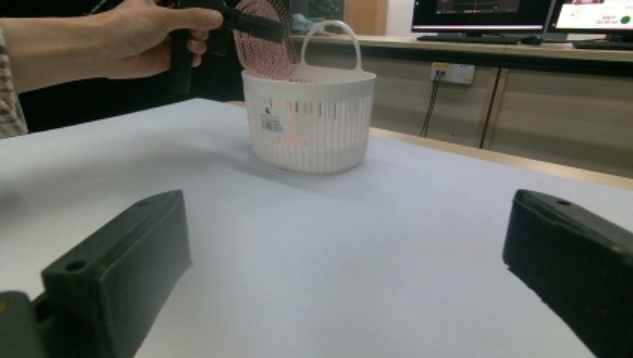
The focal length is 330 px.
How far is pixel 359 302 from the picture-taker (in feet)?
0.66

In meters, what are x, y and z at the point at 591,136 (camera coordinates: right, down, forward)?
(1.047, -0.159, 1.221)

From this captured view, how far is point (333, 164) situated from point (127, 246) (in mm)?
302

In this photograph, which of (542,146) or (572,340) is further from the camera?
(542,146)

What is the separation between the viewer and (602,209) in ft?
0.98

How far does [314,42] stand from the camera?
161.7cm

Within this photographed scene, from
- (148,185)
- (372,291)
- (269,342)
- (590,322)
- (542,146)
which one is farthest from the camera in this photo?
(542,146)

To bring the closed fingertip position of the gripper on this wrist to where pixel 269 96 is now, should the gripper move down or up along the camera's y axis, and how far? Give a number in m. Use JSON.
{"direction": "up", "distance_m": 0.091}

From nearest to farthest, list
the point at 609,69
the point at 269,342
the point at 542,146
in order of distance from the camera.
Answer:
1. the point at 269,342
2. the point at 609,69
3. the point at 542,146

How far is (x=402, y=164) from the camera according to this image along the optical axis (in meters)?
0.39

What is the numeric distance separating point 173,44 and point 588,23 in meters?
1.67

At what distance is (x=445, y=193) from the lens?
325 mm

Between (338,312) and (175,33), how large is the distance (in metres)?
0.34

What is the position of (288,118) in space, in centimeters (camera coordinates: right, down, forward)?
(-2.8, -6.1, 33.3)

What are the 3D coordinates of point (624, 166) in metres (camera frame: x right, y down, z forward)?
(1.156, -0.045, 1.207)

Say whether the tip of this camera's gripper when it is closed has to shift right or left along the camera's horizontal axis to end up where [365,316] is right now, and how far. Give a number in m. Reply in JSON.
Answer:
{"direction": "right", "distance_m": 0.020}

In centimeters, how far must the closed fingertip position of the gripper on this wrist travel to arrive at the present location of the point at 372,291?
12.0

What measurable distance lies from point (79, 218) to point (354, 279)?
24.6 cm

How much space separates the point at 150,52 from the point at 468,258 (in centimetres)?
36.9

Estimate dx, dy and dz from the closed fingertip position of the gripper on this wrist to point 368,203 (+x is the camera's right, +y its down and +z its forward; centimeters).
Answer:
(4.0, 1.7, 19.5)

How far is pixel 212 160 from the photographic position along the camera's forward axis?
0.40 metres

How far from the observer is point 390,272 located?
225 mm

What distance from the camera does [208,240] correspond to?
25.5cm

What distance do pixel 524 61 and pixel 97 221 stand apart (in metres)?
1.09

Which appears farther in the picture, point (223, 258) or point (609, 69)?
point (609, 69)

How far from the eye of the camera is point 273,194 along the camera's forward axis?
12.69 inches

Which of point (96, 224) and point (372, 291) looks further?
point (96, 224)
